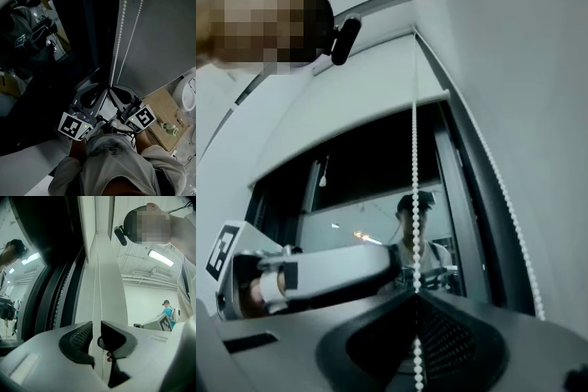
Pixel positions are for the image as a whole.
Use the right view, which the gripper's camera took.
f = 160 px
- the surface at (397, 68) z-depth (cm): 50.0
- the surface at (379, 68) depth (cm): 56.5
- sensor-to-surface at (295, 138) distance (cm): 50.5
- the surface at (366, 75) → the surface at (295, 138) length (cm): 36.0
